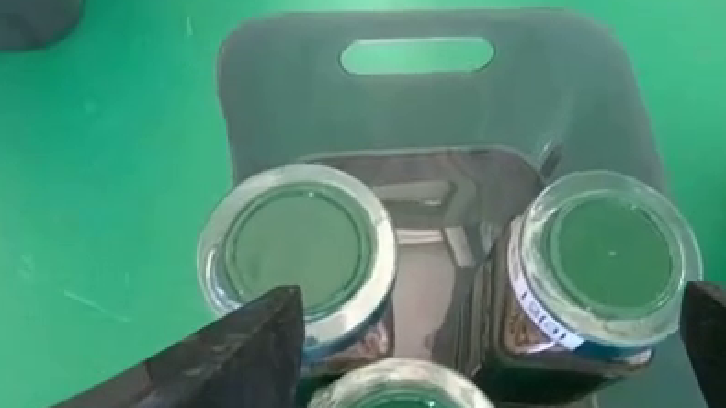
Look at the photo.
nearer of the spot at (570, 192) and the spot at (11, 362): spot at (570, 192)
the spot at (585, 83) or the spot at (67, 65) in front: spot at (585, 83)
the spot at (438, 83) depth from viewpoint (meters): 0.233
camera-to-spot at (712, 22) distance (meters): 0.317
distance from camera to the spot at (171, 57) (meters): 0.300
